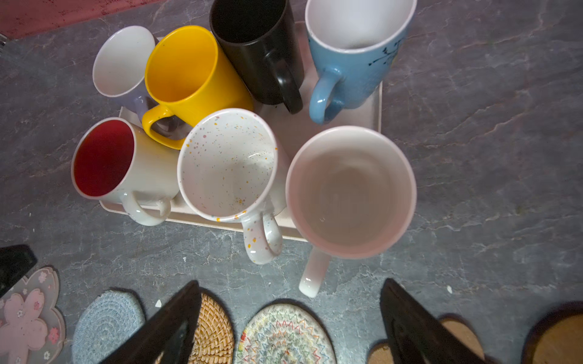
To aim the arm at the black mug at pixel (272, 43), jog it one centimetre to the left and eleven centimetres up.
Compared with the jaws, the yellow mug at pixel (181, 76) is off to the left.
Depth-wise, along the approach, the black mug at pixel (272, 43) lies in front of the fingers by sixteen centimetres.
In the plane perpendicular to the gripper's axis, the tool must move to align with the light blue mug at pixel (357, 31) by seven centimetres to the right and twelve centimetres up.
The sideways correction needed to align the end effector with the speckled white mug at pixel (233, 161) is six centimetres to the left.
Counting only the direction the gripper points, the light blue mug at pixel (357, 31) is ahead of the jaw tips by nineteen centimetres.
